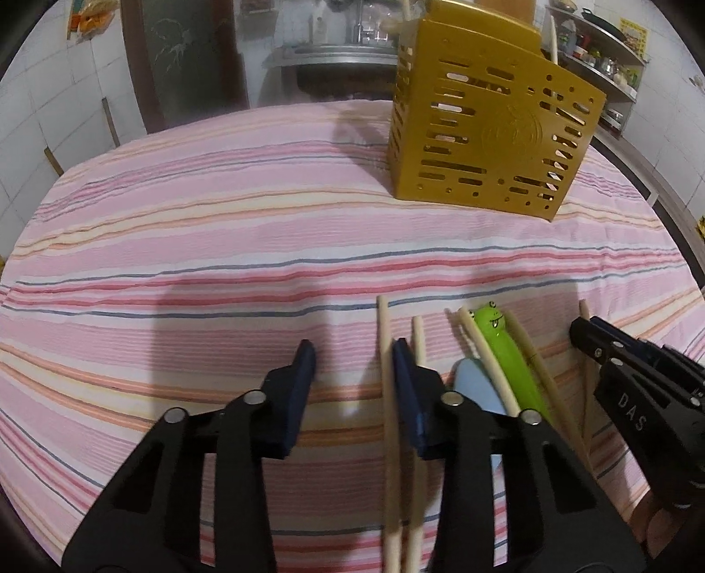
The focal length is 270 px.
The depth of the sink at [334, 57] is 63.8 centimeters.
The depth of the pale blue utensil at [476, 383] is 10.8 centimeters.
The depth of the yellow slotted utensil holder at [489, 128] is 14.1 centimeters.
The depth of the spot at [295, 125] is 25.5 centimeters.
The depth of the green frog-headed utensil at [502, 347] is 11.5 centimeters.
